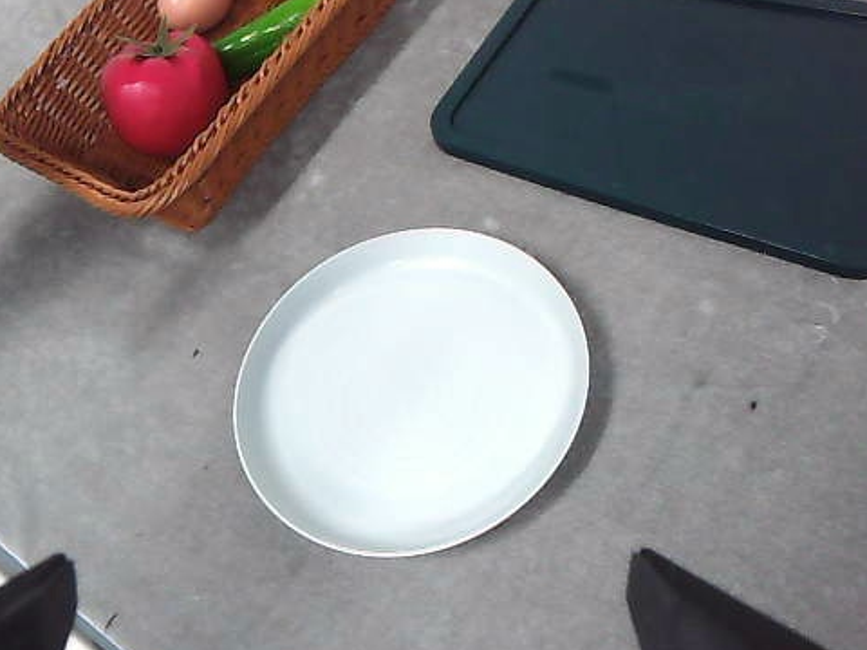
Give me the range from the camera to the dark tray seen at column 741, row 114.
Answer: Estimated at 435 millimetres.
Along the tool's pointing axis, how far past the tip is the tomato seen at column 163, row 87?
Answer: 426 millimetres from the fingertips.
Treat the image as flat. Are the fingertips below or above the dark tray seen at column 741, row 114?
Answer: In the image, the fingertips are below the dark tray seen at column 741, row 114.
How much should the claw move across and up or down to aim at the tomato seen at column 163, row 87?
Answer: Translate 115 millimetres left and 60 millimetres up.
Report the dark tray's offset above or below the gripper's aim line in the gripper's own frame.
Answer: You need 47 millimetres up.
